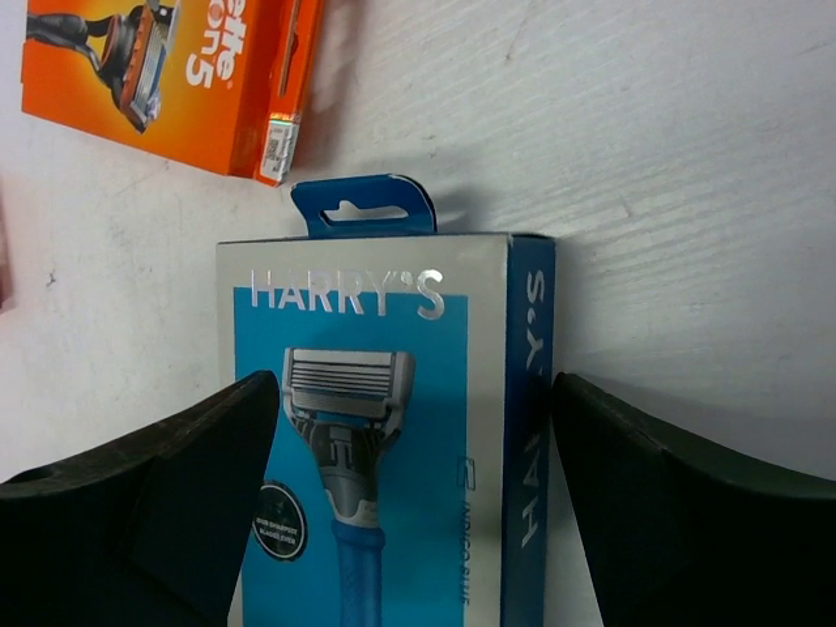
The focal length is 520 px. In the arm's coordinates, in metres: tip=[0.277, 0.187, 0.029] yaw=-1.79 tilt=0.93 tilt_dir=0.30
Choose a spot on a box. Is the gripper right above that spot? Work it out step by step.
Box: pixel (405, 345)
Spot straight below the gripper: (405, 376)
Error right in the image ≈ 0.008 m
Error up in the image ≈ 0.011 m
Image right, in the arm's axes = (cos(yaw), sin(yaw)) = (cos(-1.79), sin(-1.79)) = (-0.217, -0.976)
Image up, in the arm's axes = (-sin(yaw), cos(yaw)) = (0.976, -0.217)
Move = error right × image right + error up × image up = 0.008 × (-0.217, -0.976) + 0.011 × (0.976, -0.217) = (0.009, -0.010) m
Target = tip + move = (0.277, 0.187) + (0.009, -0.010) = (0.286, 0.177) m
Distance to move = √(0.009² + (-0.010)²) = 0.013 m
Lined up (within 0.02 m)? 0.013 < 0.02, so yes
